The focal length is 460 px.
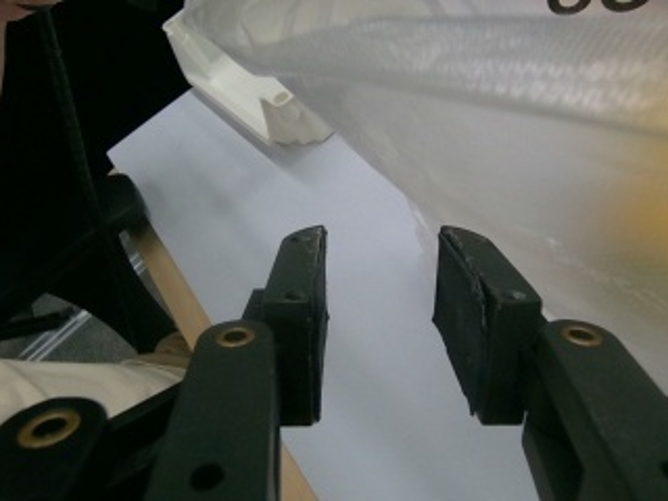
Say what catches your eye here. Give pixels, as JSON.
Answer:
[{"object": "bag", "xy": [591, 134]}]

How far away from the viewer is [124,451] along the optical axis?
6.3 cm

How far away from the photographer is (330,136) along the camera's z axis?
1.657 feet

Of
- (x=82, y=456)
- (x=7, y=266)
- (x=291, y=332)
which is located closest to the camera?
(x=82, y=456)

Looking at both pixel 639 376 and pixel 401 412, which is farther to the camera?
pixel 401 412

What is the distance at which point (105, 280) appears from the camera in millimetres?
596

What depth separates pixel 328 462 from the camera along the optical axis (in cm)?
32.9

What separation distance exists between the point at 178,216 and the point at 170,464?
516 millimetres

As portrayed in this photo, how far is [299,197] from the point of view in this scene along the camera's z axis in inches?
18.75

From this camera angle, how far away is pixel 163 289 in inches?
19.29

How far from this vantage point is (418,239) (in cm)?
38.9

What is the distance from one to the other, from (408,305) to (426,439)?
0.103m

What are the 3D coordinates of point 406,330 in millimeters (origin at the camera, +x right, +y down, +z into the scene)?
(57, 64, 357)

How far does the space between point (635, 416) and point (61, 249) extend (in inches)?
21.77

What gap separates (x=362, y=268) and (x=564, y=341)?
1.100 feet

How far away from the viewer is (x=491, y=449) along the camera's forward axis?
0.293 m

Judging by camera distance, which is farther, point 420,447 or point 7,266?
point 7,266

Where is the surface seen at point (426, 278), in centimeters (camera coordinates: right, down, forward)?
(7.7, 2.3, 37.2)
